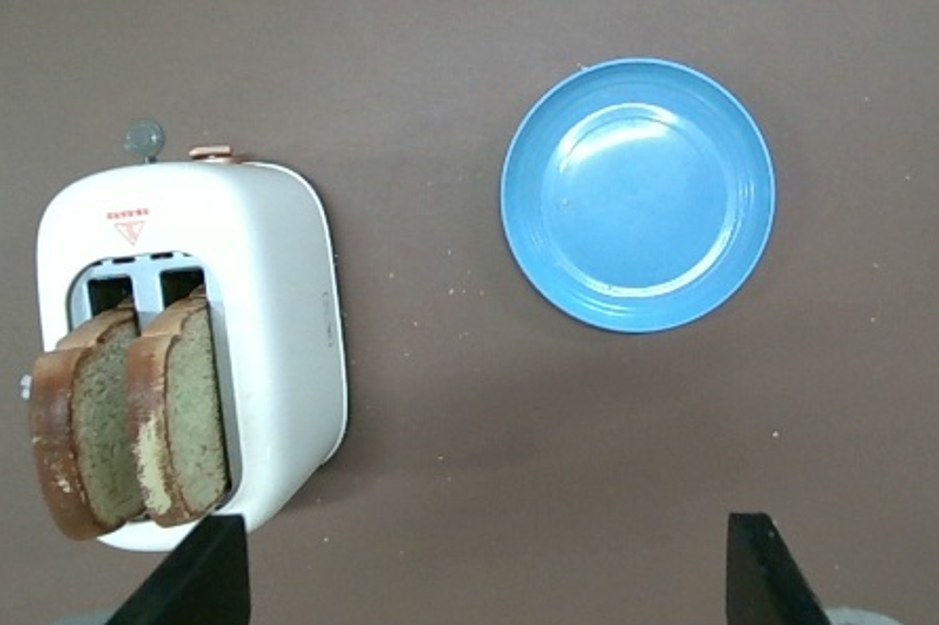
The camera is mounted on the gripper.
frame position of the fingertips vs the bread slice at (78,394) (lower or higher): lower
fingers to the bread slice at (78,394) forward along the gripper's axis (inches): 9.0
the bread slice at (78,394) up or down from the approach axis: down
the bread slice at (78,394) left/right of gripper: left
